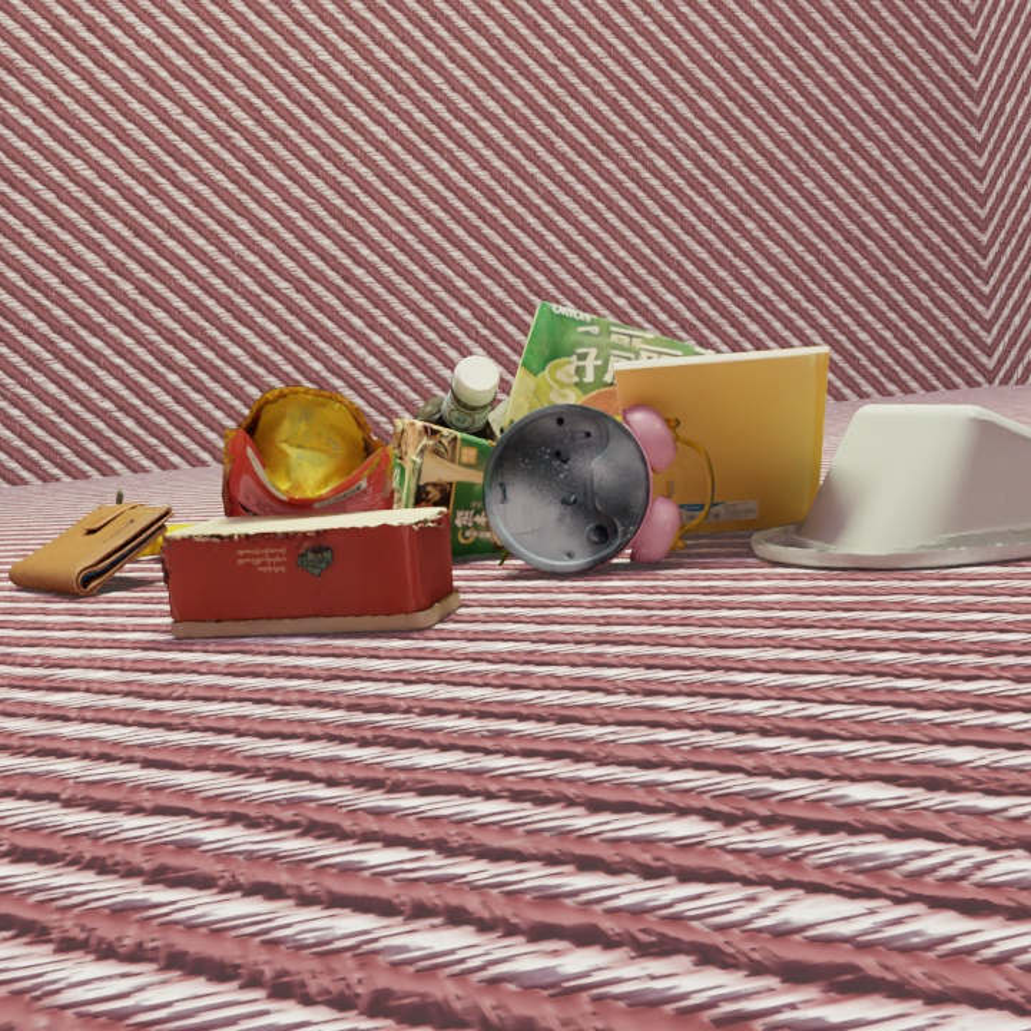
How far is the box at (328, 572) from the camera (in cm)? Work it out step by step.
Edge pixels: (164, 581), (451, 566)
Physical span ~ 17.6 cm
Span in pixels = sqrt((451 - 164)**2 + (581 - 566)**2) = 287 px
Focal length ~ 1310 px
Depth = focal length * physical span / span in pixels = 1310 * 17.6 / 287 = 80.3 cm
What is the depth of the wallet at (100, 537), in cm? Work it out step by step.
Edge pixels: (36, 590), (158, 506)
Physical span ~ 12.3 cm
Span in pixels = sqrt((158 - 36)**2 + (590 - 506)**2) = 148 px
Depth = focal length * physical span / span in pixels = 1310 * 12.3 / 148 = 108.9 cm
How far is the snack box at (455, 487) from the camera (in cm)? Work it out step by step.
Edge pixels: (454, 430), (455, 557)
Physical span ~ 10.1 cm
Span in pixels = sqrt((455 - 454)**2 + (557 - 430)**2) = 127 px
Depth = focal length * physical span / span in pixels = 1310 * 10.1 / 127 = 104.2 cm
